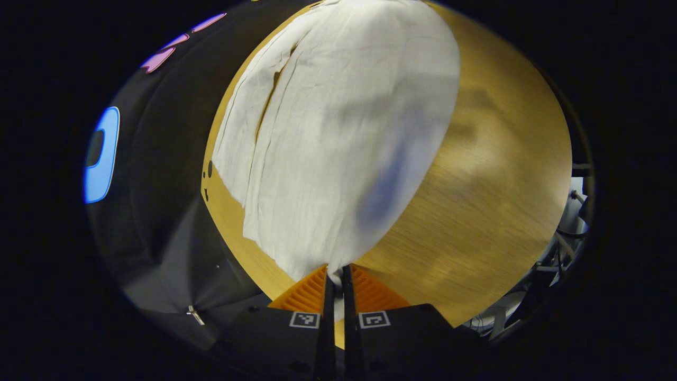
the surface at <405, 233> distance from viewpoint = 0.11 m
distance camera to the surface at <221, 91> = 0.37 m
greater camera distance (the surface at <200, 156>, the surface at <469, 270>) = the surface at <200, 156>
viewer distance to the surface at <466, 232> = 0.08 m
